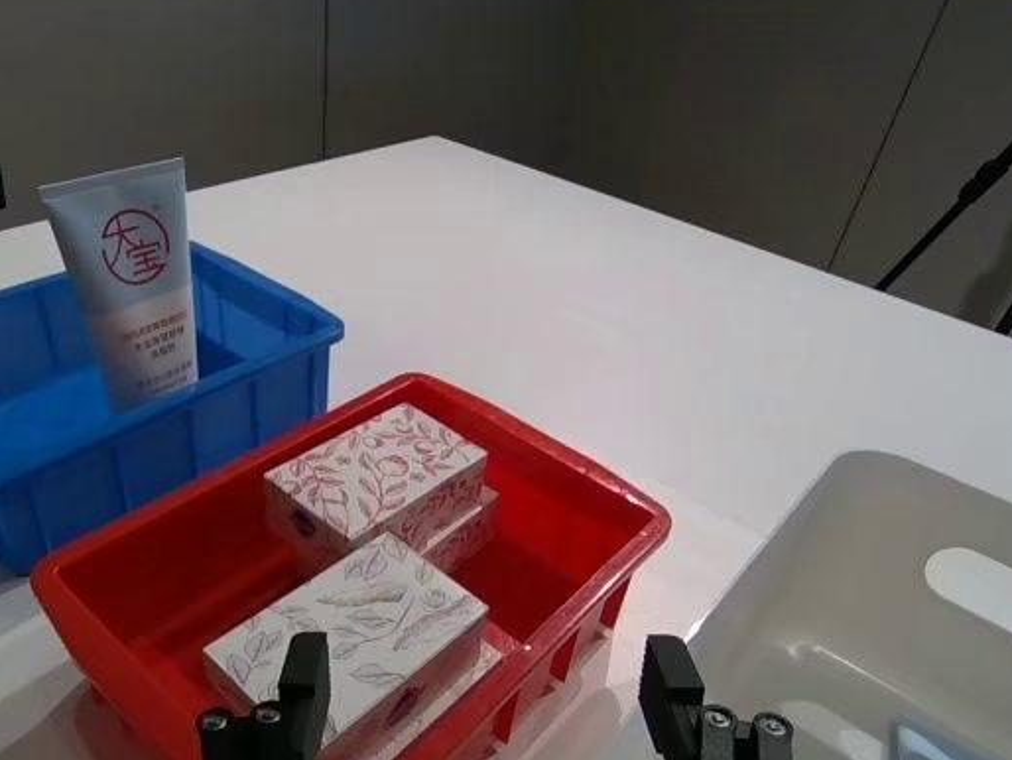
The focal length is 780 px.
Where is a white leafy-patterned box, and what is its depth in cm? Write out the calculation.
Location: (402, 625)
Endpoints: (297, 589), (412, 716)
Apparent size = sqrt((412 - 297)^2 + (716 - 589)^2) = 171 px
Real size: about 7.3 cm
Distance from the camera = focal length * real size / apparent size = 780 * 7.3 / 171 = 33.3 cm
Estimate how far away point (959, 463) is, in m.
0.61
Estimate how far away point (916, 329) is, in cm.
73.7
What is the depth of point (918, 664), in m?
0.40
